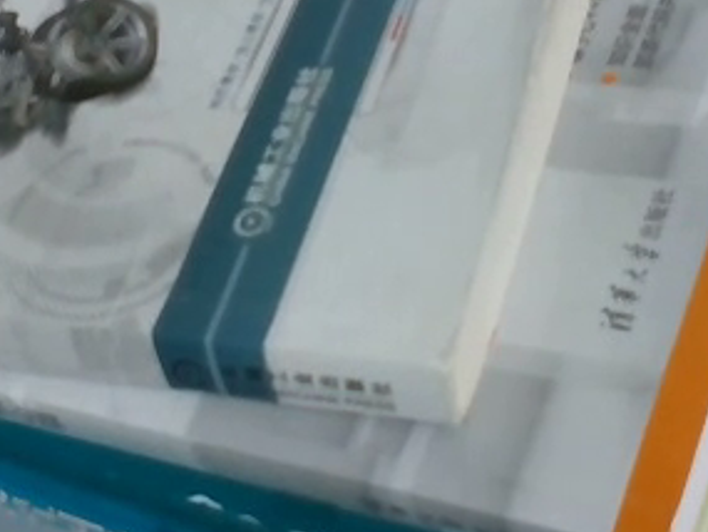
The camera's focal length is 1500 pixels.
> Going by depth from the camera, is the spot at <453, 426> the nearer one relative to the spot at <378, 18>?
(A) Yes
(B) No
A
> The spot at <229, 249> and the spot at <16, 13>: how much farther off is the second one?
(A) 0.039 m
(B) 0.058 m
B
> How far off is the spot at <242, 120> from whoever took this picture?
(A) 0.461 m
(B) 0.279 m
B
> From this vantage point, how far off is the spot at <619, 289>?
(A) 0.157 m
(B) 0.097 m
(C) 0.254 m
C
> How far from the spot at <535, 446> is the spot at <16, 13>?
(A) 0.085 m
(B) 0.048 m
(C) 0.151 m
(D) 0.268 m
C
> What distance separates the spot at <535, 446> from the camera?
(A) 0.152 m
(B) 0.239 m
B
